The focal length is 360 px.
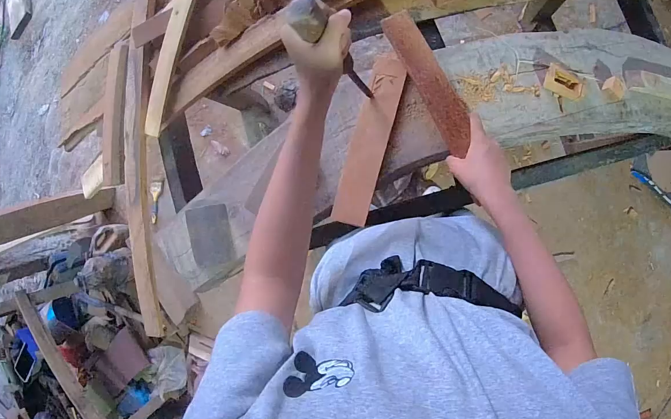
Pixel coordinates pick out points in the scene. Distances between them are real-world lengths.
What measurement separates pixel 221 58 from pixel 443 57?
39.4cm

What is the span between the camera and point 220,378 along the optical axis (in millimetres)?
233

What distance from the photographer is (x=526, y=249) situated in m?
0.34

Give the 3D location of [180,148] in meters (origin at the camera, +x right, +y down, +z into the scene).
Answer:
(-0.327, -0.132, 0.694)

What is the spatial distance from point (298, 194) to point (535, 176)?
43.8 cm

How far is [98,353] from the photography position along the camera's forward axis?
4.340 feet

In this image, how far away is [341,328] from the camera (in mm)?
291

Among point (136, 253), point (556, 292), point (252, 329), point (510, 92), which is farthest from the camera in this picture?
point (136, 253)

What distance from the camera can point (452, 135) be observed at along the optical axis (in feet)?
1.45

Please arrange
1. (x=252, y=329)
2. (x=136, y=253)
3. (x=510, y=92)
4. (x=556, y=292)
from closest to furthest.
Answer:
(x=252, y=329), (x=556, y=292), (x=510, y=92), (x=136, y=253)

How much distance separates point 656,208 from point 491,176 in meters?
1.34

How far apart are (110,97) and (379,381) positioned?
2.599 ft

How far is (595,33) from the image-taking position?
419 millimetres

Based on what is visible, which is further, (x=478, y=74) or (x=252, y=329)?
(x=478, y=74)

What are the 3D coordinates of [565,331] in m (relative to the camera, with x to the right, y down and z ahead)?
(0.240, 0.124, 0.298)

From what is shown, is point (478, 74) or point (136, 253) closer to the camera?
point (478, 74)

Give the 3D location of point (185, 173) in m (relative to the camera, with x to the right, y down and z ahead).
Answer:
(-0.314, -0.080, 0.699)

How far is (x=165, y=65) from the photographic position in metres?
0.59

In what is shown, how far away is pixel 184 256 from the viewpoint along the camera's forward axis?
1.940 feet

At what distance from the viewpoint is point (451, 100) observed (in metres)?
0.44

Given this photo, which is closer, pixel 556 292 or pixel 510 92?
pixel 556 292

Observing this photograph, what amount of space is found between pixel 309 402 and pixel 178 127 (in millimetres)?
657

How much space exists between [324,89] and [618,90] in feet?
1.49
